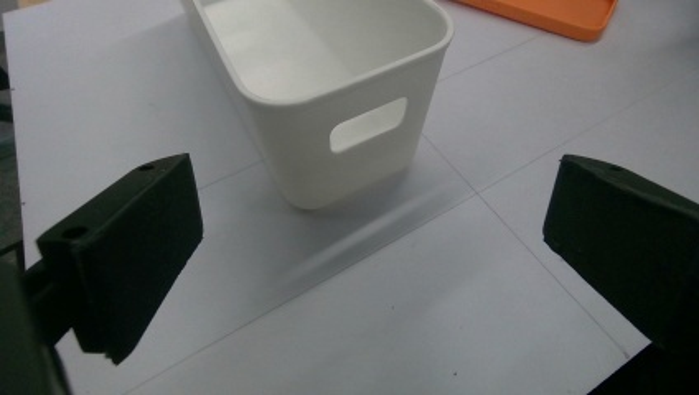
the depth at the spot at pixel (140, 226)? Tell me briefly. Around 6.8 cm.
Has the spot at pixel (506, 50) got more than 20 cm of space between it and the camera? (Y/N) Y
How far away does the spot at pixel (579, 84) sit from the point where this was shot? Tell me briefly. The spot at pixel (579, 84) sits about 26.4 cm away.
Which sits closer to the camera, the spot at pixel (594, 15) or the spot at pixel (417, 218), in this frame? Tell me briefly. The spot at pixel (417, 218) sits closer.
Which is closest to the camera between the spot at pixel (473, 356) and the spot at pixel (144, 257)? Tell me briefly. Closer: the spot at pixel (144, 257)
